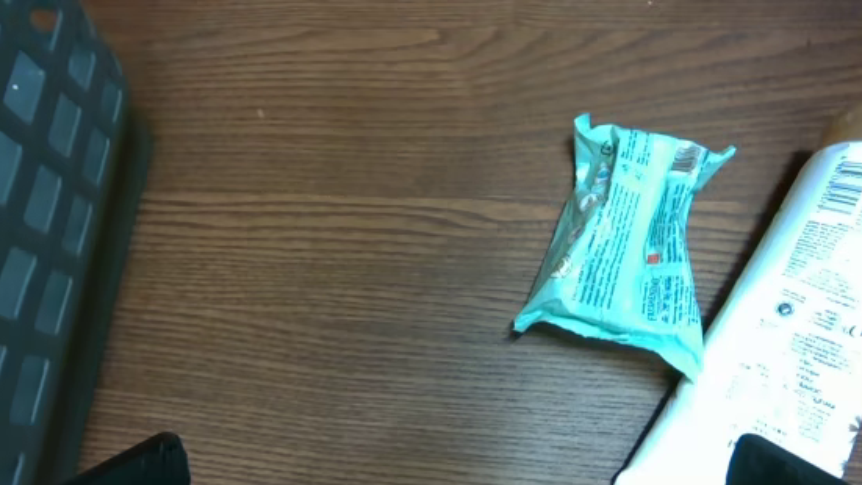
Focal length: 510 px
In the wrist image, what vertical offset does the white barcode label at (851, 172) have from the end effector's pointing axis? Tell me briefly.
2.0 cm up in the wrist view.
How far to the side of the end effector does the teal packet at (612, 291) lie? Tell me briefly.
7.0 cm to the right, roughly.
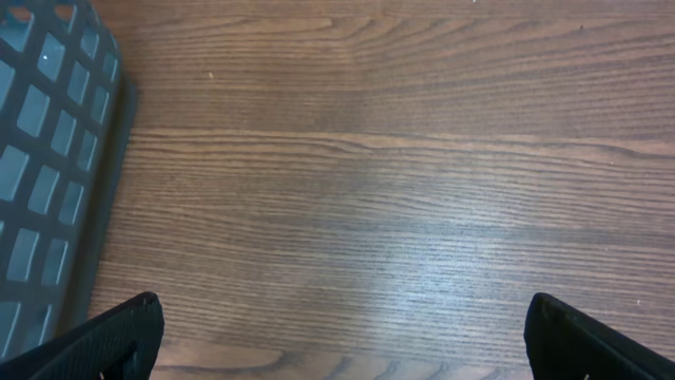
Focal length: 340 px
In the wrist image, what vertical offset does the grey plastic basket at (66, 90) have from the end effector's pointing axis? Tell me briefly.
3.7 cm up in the wrist view.
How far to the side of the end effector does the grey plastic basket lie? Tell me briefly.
16.2 cm to the left, roughly.
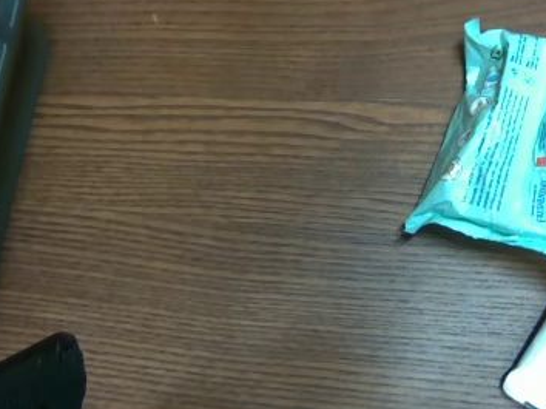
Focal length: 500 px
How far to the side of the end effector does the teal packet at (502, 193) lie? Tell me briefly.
7.0 cm to the right, roughly.
